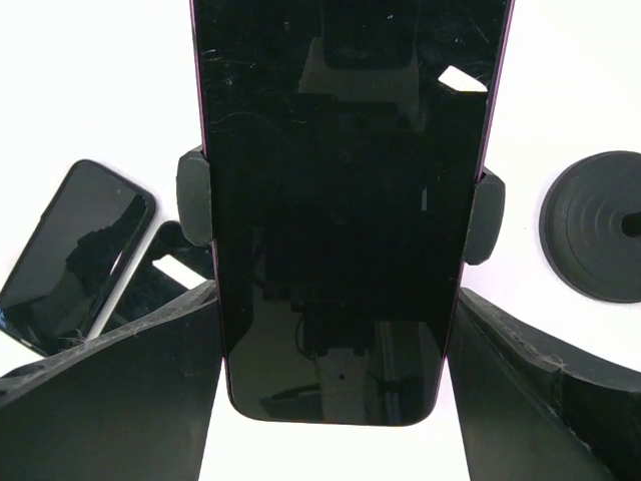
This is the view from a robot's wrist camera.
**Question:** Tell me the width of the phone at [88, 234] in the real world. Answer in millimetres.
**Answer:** 76

